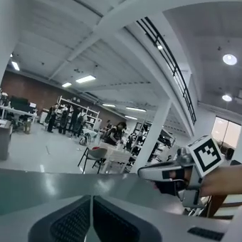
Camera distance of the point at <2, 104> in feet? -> approx. 7.9 ft
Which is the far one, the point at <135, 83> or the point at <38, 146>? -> the point at <135, 83>
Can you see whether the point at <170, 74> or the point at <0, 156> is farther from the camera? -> the point at <170, 74>
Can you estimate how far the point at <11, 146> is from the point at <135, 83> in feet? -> approx. 14.5 ft
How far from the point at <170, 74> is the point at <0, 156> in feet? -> approx. 14.8 ft
